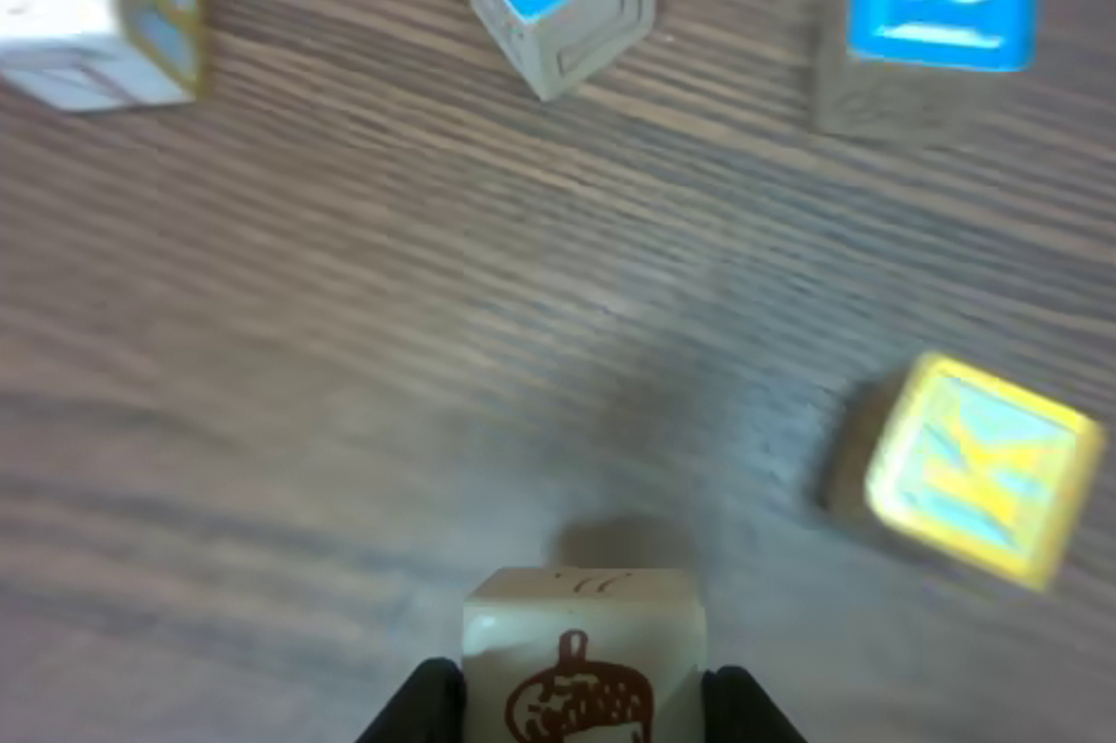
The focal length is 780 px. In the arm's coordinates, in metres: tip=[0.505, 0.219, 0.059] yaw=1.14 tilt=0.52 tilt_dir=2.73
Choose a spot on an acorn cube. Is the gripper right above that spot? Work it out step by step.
Acorn cube: at (584, 708)
Spot straight below the gripper: (607, 706)
Gap right in the picture ≈ -0.003 m
Gap up in the picture ≈ 0.001 m
Picture right, in the arm's axes = (cos(yaw), sin(yaw)) = (cos(1.14), sin(1.14)) = (0.418, 0.909)
Picture up, in the arm's axes = (-sin(yaw), cos(yaw)) = (-0.909, 0.418)
Move = gap right × picture right + gap up × picture up = -0.003 × (0.418, 0.909) + 0.001 × (-0.909, 0.418) = (-0.002, -0.002) m
Goal = tip + move = (0.505, 0.219) + (-0.002, -0.002) = (0.503, 0.217) m
Distance to move = √((-0.002)² + (-0.002)²) = 0.003 m
Lined up (within 0.02 m)? 0.003 < 0.02, so yes
